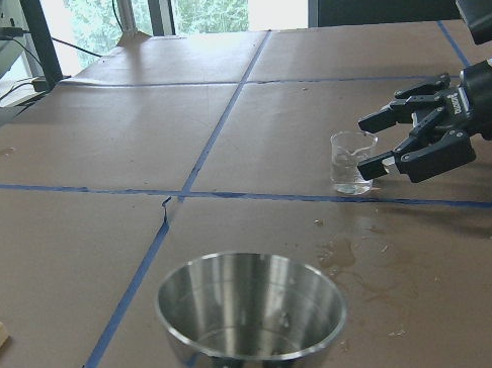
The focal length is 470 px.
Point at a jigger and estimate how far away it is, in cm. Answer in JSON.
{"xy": [253, 320], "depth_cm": 20.9}
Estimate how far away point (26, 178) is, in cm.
65.8
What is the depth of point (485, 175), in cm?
53.2
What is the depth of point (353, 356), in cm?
35.0
